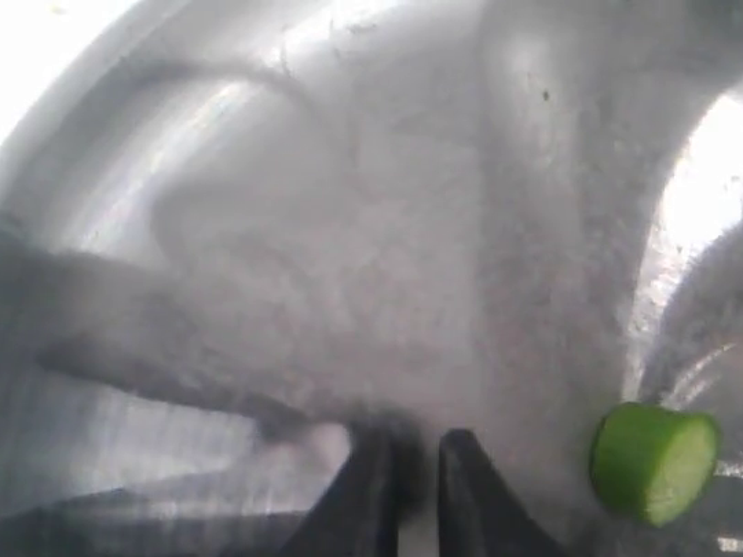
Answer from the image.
**Question:** Camera-to-vegetable at <652, 462> range (millimetres)? Tell me briefly.
**Answer:** 130 mm.

**Question:** In this wrist-cam shot, is the vegetable at <652, 462> on the left or the right side of the fingers? Tell me briefly.
**Answer:** The answer is right.

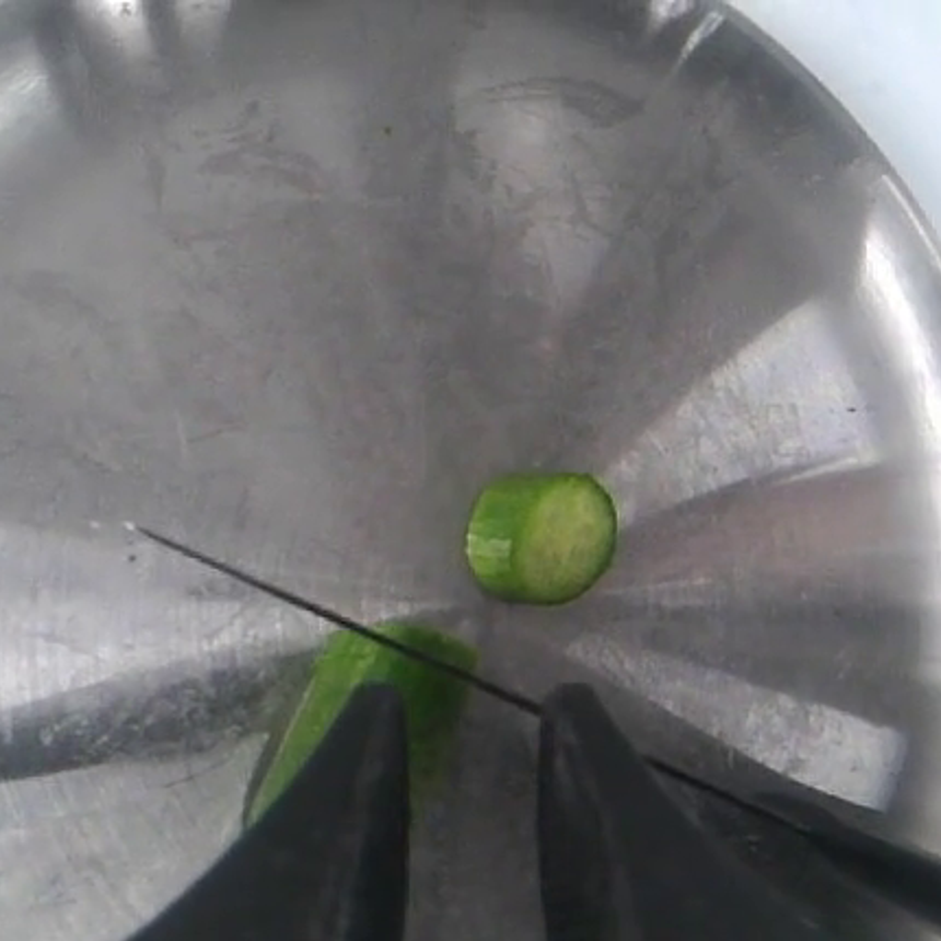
**Question:** Camera-to-knife at <314, 607> range (millimetres)? Tell me briefly.
**Answer:** 171 mm.

**Question:** In this wrist-cam shot, is the knife at <314, 607> on the left or the right side of the fingers? Tell me briefly.
**Answer:** The answer is left.

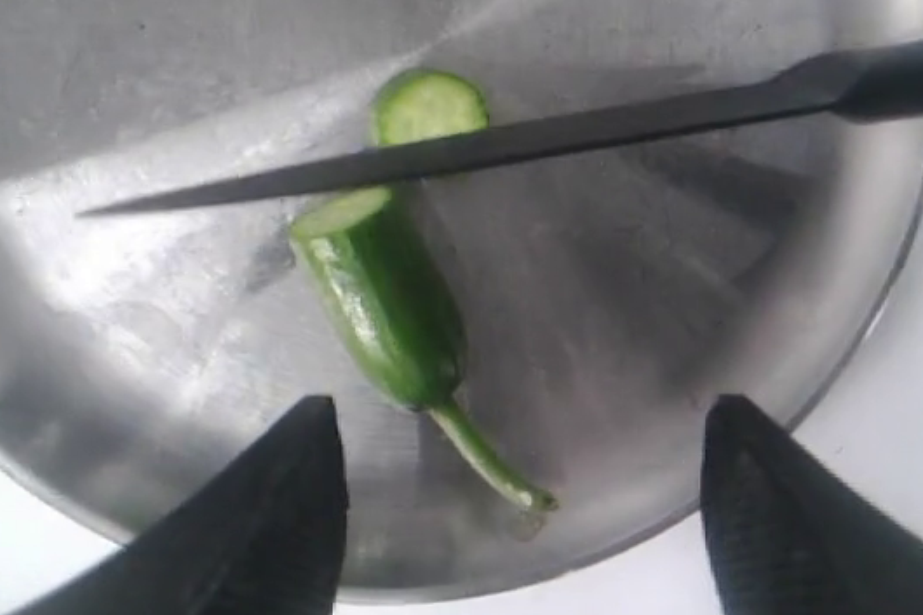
**Question:** Camera-to-cut slice at <427, 107> range (millimetres)? Tell me briefly.
**Answer:** 198 mm.

**Question:** In this wrist-cam shot, is the cut slice at <427, 107> on the left or the right side of the fingers? Tell me briefly.
**Answer:** The answer is left.

